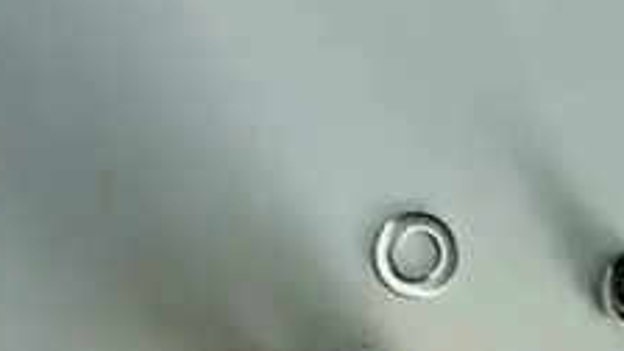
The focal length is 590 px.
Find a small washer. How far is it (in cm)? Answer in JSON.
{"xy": [413, 224], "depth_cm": 13.2}
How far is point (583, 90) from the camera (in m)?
0.142
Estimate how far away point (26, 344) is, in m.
0.121
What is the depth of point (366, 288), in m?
0.128
